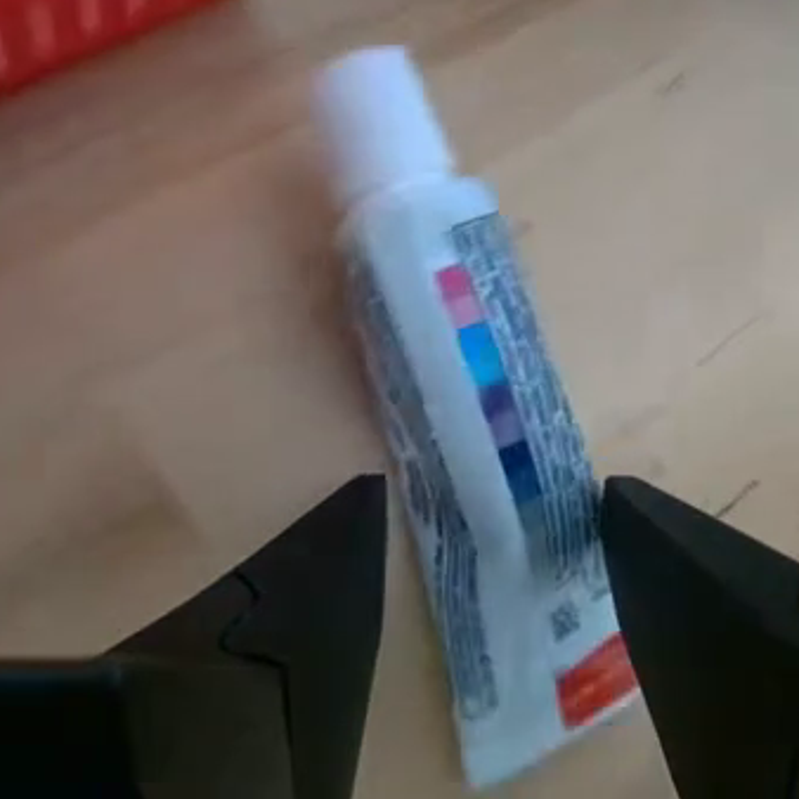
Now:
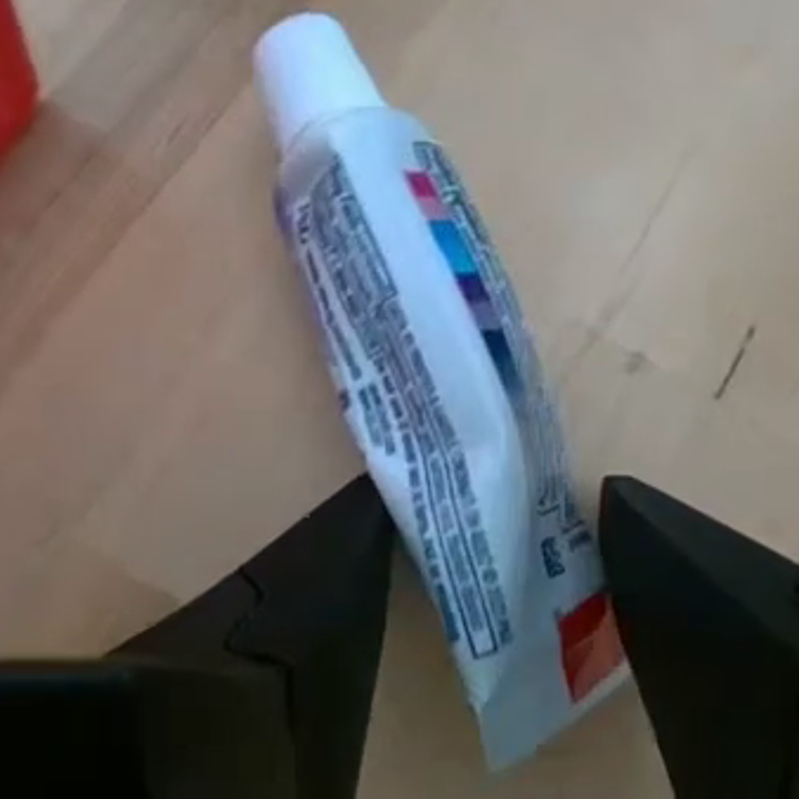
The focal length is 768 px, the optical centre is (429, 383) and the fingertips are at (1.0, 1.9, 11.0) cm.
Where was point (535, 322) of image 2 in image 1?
[576, 407]
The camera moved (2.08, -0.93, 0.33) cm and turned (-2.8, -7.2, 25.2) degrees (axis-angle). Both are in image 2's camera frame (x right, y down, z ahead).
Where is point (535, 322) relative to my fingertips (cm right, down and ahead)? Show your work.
In image 1: (576, 407)
Lens distortion: small
Without the rotation = (576, 407) rotated by (2.8, 7.2, -25.2) degrees = (664, 282)
Parallax in x = 664 - 535 = 129 px
Pixels from centre = 664 - 429 = 235 px
Depth = (focal length * move right - pixels from centre * move ahead) / parallax = (768 * 2.08 - 235 * 0.33) / 129 = (1597.44 - 77.55) / 129 = 1519.89 / 129 = 11.8 cm
Right of the camera = (x - centre x) * depth / focal length = (535 - 429) * 11.8 / 768 = 1.6 cm
Down from the camera = (y - centre y) * depth / focal length = (322 - 383) * 11.8 / 768 = -0.9 cm
From the fingertips = (right, down, depth) - fingertips = (1.6, -0.9, 11.8) - (1.0, 1.9, 11.0) = (0.6, -2.8, 0.8) cm
Would closing now pinch that exact spot? no
